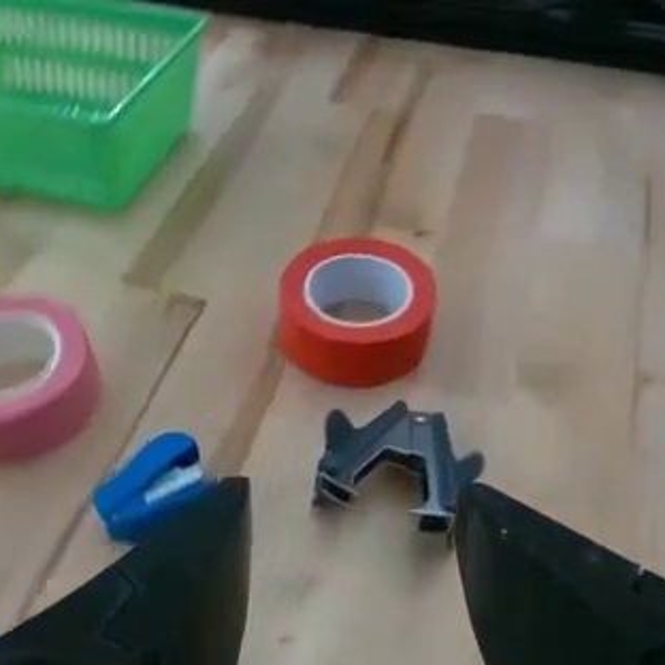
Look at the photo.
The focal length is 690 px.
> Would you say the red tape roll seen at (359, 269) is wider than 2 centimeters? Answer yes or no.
Yes.
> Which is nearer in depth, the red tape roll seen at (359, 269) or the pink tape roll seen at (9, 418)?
The pink tape roll.
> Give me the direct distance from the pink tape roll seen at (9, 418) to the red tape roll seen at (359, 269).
Roughly 14.5 centimeters.
